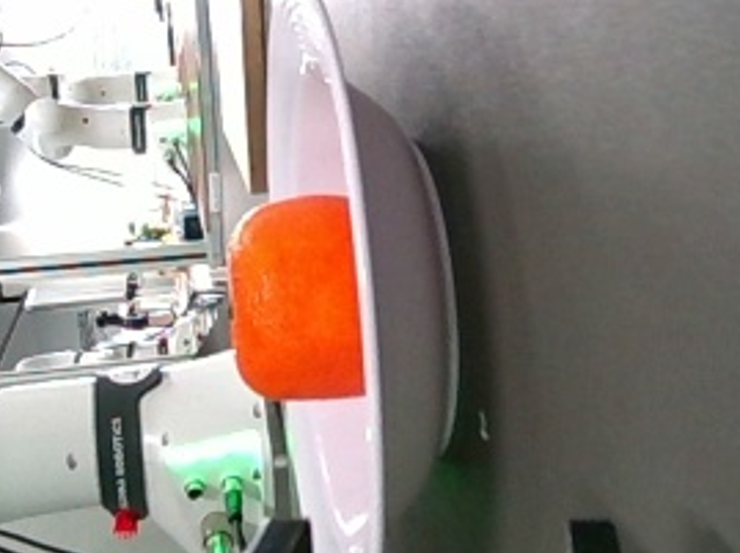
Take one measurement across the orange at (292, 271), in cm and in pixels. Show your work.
Real span ≈ 6.3 cm
Opposite edges: (288, 198), (301, 401)
Span in pixels = sqrt((301 - 288)^2 + (401 - 198)^2) = 203 px
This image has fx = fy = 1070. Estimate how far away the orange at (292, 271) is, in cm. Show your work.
Depth = focal length * real span / span in pixels = 1070 * 6.3 / 203 = 33.2 cm
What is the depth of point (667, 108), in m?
0.17
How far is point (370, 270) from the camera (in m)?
0.25
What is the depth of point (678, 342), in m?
0.17
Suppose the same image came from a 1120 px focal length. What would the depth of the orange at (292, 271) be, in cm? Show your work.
Depth = focal length * real span / span in pixels = 1120 * 6.3 / 203 = 34.8 cm
